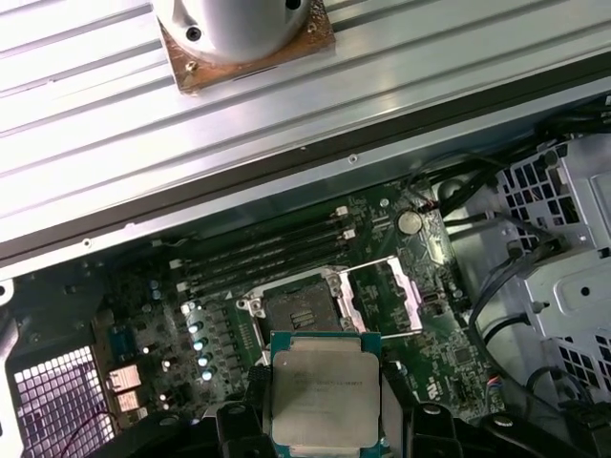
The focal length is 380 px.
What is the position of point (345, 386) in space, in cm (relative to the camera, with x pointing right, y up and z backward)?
(1.7, -6.1, -15.0)

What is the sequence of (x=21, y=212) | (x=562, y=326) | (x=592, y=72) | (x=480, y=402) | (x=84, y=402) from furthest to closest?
(x=21, y=212)
(x=480, y=402)
(x=84, y=402)
(x=562, y=326)
(x=592, y=72)

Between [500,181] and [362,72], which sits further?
[362,72]

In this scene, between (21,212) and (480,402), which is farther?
(21,212)

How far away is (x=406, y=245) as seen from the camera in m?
0.331

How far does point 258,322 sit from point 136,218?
17.0 centimetres

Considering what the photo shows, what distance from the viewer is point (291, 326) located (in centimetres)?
32.0

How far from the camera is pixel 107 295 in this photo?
0.325 meters

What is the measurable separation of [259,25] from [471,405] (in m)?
0.371

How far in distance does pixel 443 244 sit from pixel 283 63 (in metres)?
0.227

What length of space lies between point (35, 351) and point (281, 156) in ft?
0.660

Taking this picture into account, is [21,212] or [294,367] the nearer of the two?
[294,367]

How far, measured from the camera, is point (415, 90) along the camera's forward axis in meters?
0.361

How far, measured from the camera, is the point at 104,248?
7.44 inches

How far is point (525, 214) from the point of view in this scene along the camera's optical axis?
1.040 ft

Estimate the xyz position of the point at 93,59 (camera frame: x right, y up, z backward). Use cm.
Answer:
(-20.8, 17.1, -37.0)

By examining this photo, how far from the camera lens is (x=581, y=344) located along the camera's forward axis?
296 millimetres

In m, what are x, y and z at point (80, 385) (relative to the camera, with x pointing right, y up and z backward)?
(-0.161, -0.110, -0.270)

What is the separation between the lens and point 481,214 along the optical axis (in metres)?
0.347

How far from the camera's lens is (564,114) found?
0.261m

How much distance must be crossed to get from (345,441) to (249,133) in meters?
0.286

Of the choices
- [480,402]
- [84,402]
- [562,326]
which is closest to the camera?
[562,326]

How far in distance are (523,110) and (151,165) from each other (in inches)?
12.22
